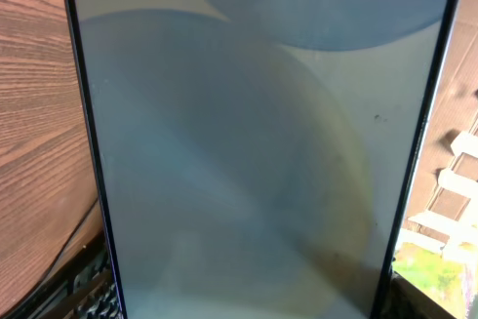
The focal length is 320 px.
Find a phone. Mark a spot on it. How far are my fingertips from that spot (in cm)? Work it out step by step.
Where the fingertips would meet: at (232, 288), depth ~ 9.5 cm
Phone: at (258, 98), depth ~ 7.0 cm
Ahead = object depth - fingertip depth = 7.0 - 9.5 = -2.5 cm
Right of the fingertips ~ 0.6 cm
Down from the fingertips ~ -5.1 cm
Straight-line distance = sqrt(ahead**2 + right**2 + down**2) = sqrt((-2.5)**2 + 0.6**2 + (-5.1)**2) = 5.7 cm
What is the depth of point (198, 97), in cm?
7.0
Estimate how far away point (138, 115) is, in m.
0.072
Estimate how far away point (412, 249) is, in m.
1.024
